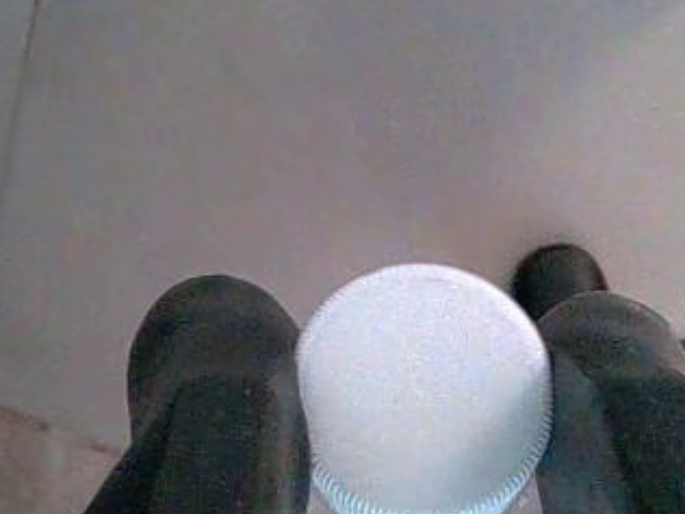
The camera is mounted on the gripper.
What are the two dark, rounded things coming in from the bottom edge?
They look like the gripper's fingers.
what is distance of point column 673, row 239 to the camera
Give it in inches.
Roughly 23.8 inches.
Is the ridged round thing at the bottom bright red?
No, it's white.
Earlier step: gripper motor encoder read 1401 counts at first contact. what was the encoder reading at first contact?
1401 counts
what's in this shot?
A round white lid with a ridged edge sits between two dark gripper fingers, above a plain greyish surface.
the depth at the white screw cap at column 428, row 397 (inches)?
The camera is 3.5 inches from the white screw cap at column 428, row 397.
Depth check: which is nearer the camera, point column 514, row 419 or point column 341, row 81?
The closer one is point column 514, row 419.
